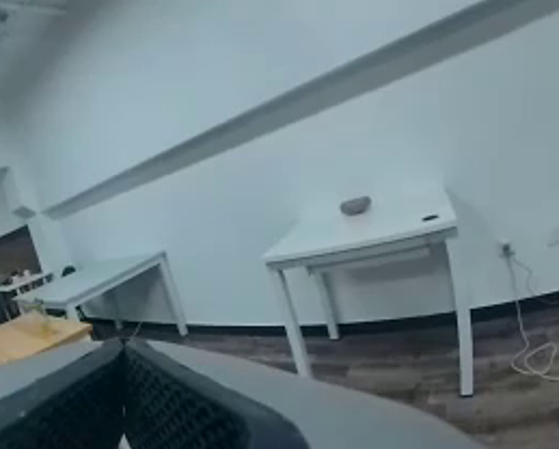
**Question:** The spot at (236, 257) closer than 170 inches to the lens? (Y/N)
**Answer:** Y

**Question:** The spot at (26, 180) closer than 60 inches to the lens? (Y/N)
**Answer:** N

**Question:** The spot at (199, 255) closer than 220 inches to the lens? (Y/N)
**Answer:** Y

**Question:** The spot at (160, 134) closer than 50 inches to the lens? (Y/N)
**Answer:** N

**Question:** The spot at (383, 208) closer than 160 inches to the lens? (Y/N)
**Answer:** Y

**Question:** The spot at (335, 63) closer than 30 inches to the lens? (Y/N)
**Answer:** N

